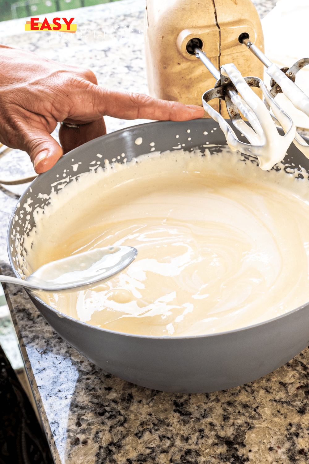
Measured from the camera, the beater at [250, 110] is 24 inches away.
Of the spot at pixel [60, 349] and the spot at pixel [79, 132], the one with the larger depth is the spot at pixel [79, 132].
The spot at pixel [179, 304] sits 24 inches from the camera.
